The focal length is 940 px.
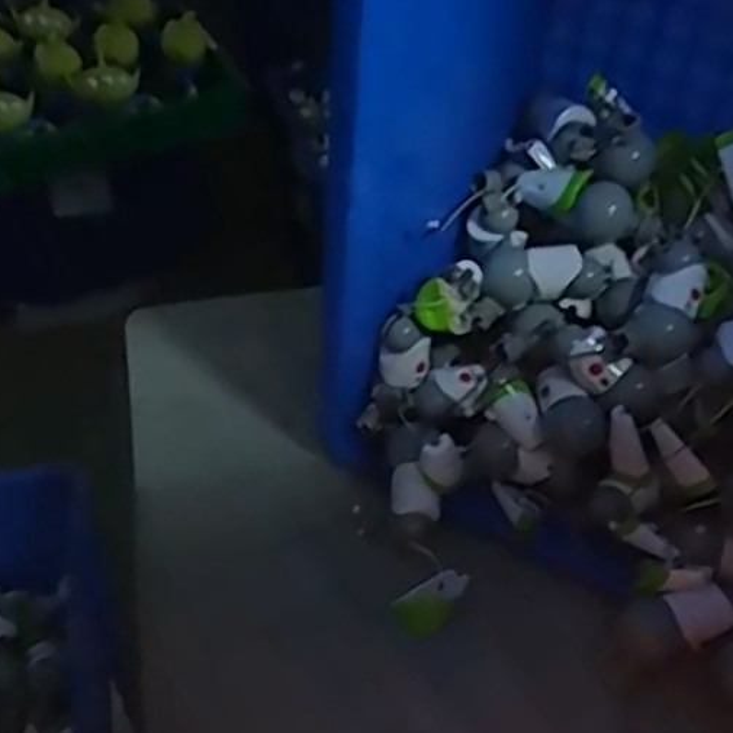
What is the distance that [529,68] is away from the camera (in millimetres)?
630

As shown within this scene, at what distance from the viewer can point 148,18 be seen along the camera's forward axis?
1629mm

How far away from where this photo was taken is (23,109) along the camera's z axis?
4.782ft

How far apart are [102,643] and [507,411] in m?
0.411

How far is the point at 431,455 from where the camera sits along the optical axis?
0.534 metres

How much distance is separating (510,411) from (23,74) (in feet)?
4.095

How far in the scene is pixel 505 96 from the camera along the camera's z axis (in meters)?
0.635

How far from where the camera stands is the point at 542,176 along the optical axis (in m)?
0.588

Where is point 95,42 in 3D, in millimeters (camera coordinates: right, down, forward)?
(-449, -532, 1589)

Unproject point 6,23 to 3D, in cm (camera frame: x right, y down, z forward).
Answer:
(-61.8, -58.5, 165.2)

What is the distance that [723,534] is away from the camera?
0.519m

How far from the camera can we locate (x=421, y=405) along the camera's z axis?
0.572 m

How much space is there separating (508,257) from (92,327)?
1.625 metres

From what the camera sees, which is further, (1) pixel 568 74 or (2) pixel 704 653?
(1) pixel 568 74

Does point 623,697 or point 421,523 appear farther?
point 421,523

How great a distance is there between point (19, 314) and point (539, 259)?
5.332 feet

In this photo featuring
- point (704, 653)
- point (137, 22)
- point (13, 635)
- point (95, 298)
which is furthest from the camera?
point (95, 298)

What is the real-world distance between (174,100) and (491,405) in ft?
3.821

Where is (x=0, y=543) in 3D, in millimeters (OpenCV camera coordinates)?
(-325, 158, 820)

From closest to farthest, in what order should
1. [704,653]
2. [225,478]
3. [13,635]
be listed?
[704,653] < [225,478] < [13,635]

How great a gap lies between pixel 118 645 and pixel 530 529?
38.3 cm

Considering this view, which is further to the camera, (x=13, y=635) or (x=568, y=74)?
(x=13, y=635)

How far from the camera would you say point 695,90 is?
0.585m
